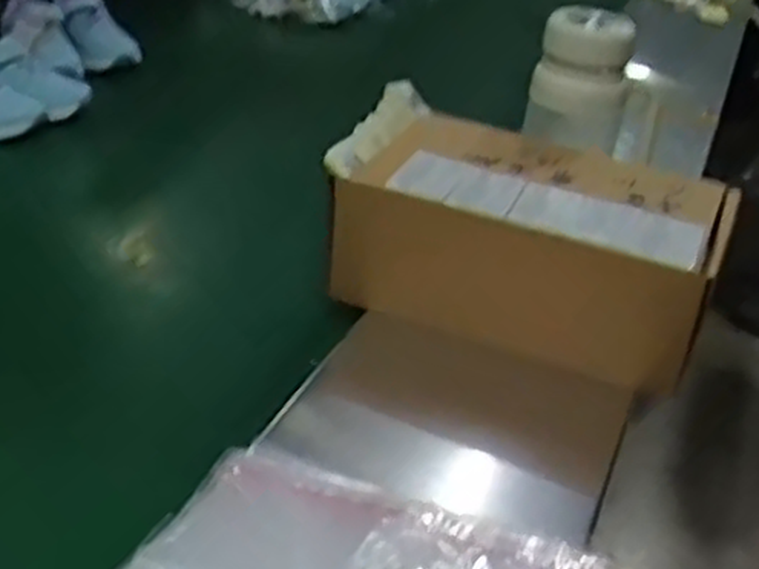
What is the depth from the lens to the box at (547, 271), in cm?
86.3
